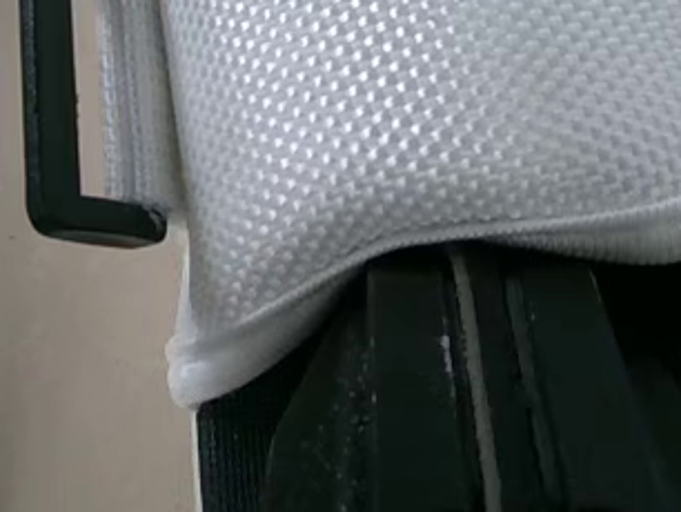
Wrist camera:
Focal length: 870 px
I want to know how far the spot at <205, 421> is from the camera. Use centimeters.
9.3
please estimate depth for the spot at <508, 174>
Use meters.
0.073
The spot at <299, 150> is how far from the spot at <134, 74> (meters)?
0.021
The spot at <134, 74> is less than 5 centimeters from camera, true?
nope
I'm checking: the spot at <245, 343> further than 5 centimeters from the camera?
yep
